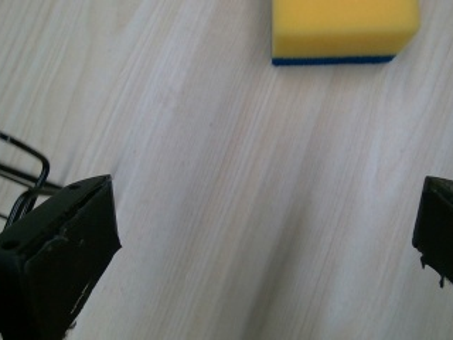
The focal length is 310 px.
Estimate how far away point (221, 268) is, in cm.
16.5
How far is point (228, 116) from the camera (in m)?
0.177
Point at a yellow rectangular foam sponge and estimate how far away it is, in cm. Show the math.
Location: (327, 31)
Endpoints: (272, 32), (415, 32)
Span in the image = 415 - 272 = 143 px
Physical span: about 6.8 cm
Depth = focal length * physical span / span in the image = 310 * 6.8 / 143 = 14.7 cm
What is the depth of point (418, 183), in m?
0.162
